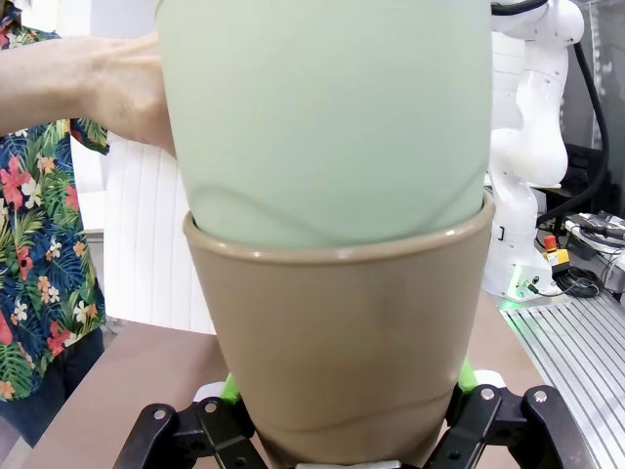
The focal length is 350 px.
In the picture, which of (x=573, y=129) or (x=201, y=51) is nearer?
(x=201, y=51)

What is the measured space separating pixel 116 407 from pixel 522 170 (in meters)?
0.824

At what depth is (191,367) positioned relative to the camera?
1.410 ft

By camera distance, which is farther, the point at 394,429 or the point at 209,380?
the point at 209,380

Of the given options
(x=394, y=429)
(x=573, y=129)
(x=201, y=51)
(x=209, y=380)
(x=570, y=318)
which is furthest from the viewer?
(x=573, y=129)

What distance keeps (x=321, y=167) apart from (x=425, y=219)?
23mm

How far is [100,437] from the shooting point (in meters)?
0.303

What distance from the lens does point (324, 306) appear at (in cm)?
6.8

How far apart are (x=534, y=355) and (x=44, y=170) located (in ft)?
3.228

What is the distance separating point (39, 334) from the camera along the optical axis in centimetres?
45.9

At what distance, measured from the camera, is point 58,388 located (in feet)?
1.684

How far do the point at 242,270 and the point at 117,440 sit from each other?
378mm

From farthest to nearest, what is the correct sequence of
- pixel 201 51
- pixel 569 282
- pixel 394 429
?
1. pixel 569 282
2. pixel 394 429
3. pixel 201 51

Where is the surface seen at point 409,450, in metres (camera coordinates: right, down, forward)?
(0.030, 0.065, 0.094)

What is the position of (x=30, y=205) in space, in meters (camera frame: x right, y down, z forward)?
(-0.471, -0.058, 0.454)

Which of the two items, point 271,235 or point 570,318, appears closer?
point 271,235

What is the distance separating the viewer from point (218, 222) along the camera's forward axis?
0.071 meters

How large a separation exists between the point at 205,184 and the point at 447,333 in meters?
0.064

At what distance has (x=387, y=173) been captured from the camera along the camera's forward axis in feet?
0.202

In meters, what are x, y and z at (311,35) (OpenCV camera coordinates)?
(0.000, -0.033, 0.051)

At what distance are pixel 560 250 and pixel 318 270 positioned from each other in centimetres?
106.9

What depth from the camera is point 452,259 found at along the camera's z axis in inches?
2.70

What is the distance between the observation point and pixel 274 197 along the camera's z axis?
0.064 meters
